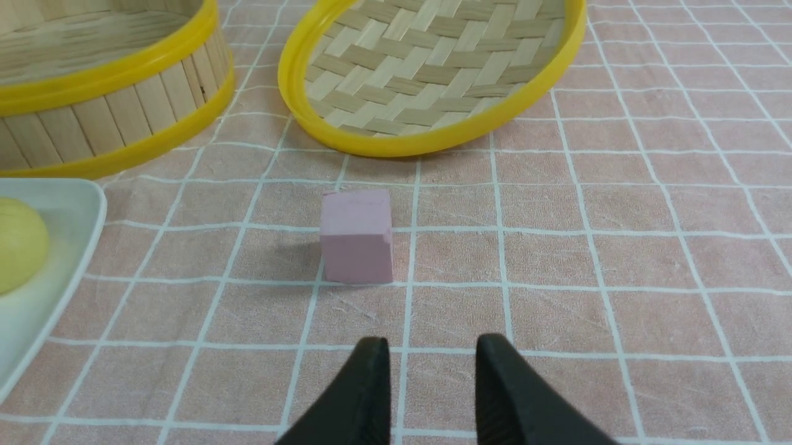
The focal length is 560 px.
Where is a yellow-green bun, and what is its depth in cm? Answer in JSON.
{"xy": [18, 250], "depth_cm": 27.5}
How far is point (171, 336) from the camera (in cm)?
27.2
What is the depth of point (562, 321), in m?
0.269
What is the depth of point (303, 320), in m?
0.277
